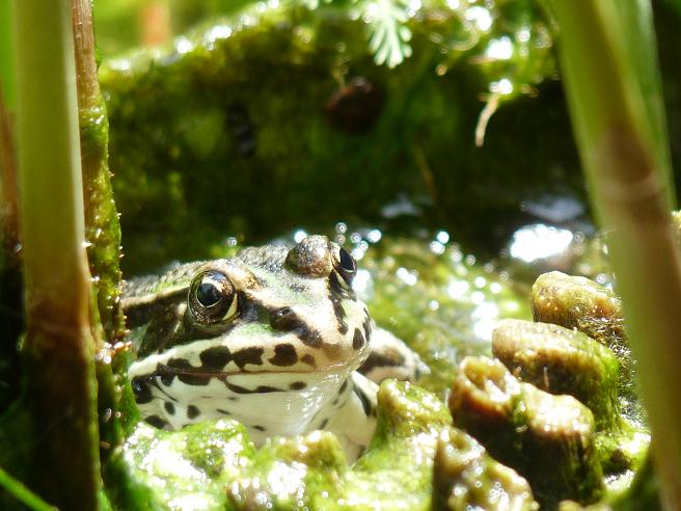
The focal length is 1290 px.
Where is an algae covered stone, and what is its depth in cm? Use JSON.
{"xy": [562, 365], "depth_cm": 17.7}
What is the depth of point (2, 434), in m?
0.16
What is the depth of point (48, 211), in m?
0.15
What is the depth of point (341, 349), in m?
0.22
